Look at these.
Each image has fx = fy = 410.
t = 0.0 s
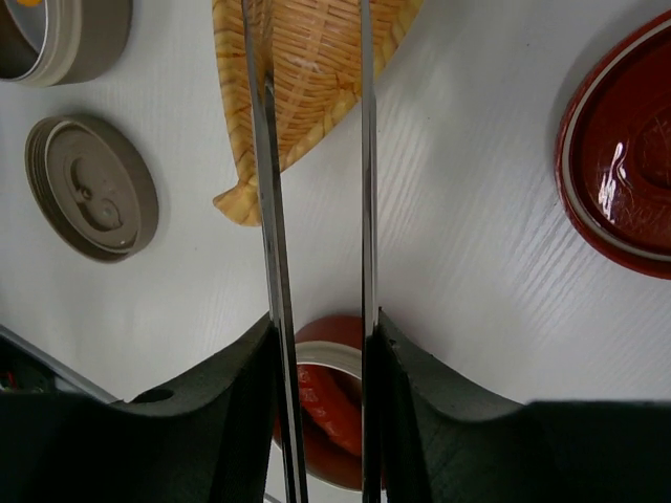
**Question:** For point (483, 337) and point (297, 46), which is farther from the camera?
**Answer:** point (483, 337)

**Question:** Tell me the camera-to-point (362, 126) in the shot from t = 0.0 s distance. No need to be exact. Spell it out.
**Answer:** nine inches

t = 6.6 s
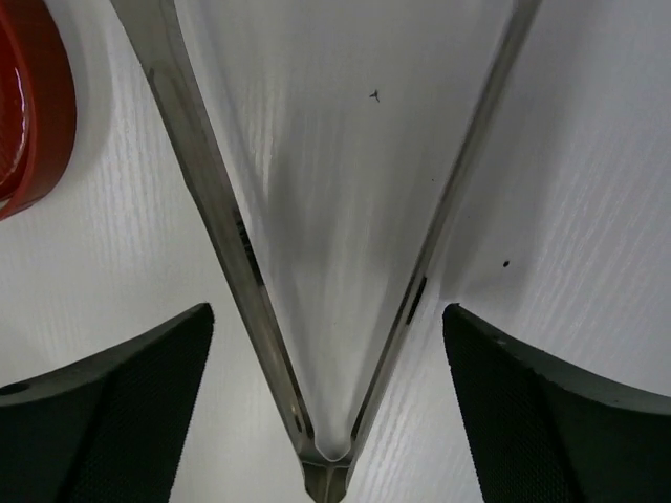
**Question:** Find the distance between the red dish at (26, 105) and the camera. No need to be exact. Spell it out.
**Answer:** five inches

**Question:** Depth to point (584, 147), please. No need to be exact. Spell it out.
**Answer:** five inches

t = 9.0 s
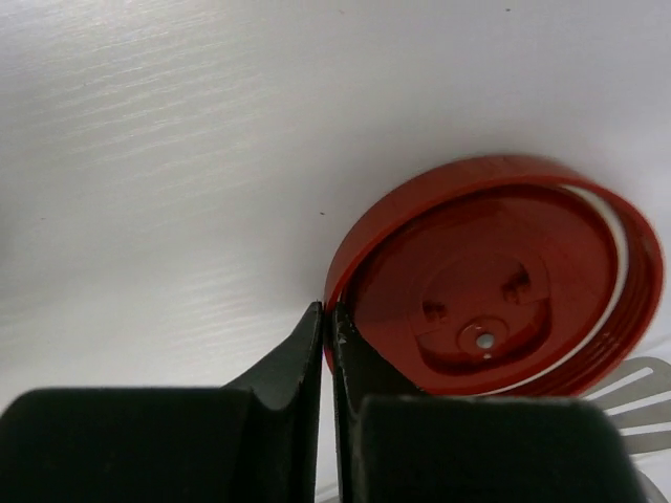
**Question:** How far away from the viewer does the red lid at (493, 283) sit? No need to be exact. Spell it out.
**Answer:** six inches

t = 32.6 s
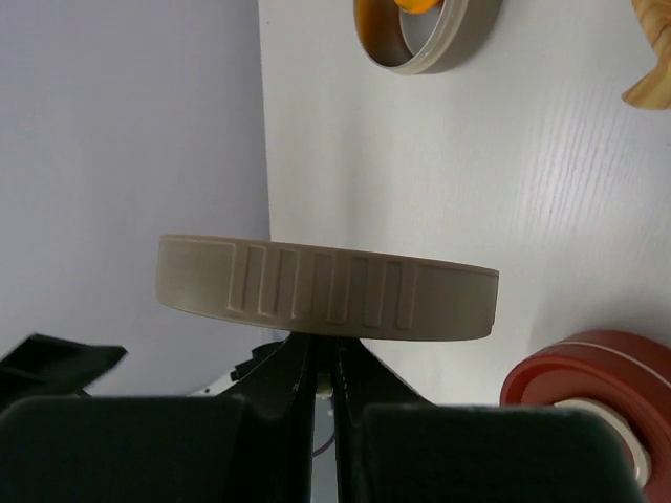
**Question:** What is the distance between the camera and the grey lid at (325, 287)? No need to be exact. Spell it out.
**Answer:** four inches

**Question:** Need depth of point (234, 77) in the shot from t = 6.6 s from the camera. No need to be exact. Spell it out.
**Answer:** five inches

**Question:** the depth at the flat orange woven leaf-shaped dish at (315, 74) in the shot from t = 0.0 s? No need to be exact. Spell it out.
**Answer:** eight inches

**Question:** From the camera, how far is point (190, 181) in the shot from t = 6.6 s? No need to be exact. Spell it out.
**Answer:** six inches

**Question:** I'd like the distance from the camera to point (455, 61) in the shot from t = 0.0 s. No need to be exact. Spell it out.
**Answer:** eight inches

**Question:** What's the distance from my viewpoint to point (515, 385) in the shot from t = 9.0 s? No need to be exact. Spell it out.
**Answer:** seven inches

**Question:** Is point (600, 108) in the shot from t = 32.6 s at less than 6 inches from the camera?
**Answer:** no

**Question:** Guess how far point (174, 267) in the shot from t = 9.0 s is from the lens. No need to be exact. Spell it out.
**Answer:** five inches

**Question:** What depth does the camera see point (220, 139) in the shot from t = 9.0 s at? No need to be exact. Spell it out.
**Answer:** five inches

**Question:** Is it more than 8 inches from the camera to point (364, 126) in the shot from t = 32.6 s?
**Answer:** yes

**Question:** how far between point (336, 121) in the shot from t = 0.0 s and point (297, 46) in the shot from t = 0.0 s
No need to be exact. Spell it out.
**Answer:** two inches

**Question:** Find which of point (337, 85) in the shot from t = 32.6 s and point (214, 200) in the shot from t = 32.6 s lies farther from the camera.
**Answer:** point (214, 200) in the shot from t = 32.6 s

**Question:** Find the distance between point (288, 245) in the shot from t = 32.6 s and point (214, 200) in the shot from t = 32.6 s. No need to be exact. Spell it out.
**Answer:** twenty-eight inches

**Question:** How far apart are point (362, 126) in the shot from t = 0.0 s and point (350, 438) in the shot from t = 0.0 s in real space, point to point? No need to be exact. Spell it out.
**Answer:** eight inches

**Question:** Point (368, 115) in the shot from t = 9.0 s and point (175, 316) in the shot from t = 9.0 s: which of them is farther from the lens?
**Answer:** point (175, 316) in the shot from t = 9.0 s

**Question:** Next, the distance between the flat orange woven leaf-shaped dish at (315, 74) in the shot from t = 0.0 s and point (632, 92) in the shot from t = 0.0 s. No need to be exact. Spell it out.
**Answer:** six inches

